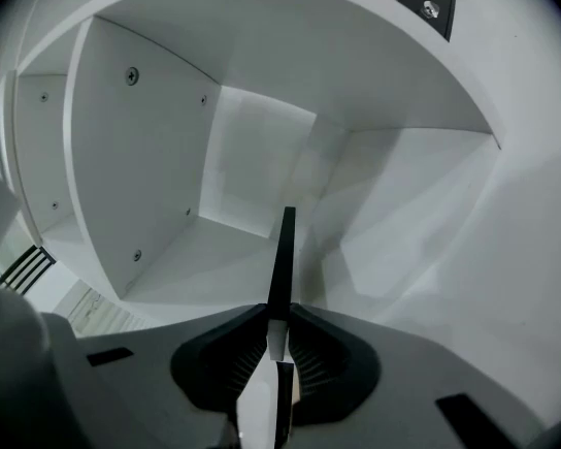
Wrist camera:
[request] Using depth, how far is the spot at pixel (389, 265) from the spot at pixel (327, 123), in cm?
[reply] My estimate is 22.7 centimeters.
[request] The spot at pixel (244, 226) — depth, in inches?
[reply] It's roughly 13.4 inches from the lens.
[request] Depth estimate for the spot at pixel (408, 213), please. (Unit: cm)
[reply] The spot at pixel (408, 213) sits about 9.8 centimeters away.
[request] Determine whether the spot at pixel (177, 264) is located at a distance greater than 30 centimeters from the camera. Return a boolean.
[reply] false
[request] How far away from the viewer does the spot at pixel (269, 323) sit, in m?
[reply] Roughly 0.097 meters from the viewpoint.
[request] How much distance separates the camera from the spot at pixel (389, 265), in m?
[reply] 0.103 meters, roughly.
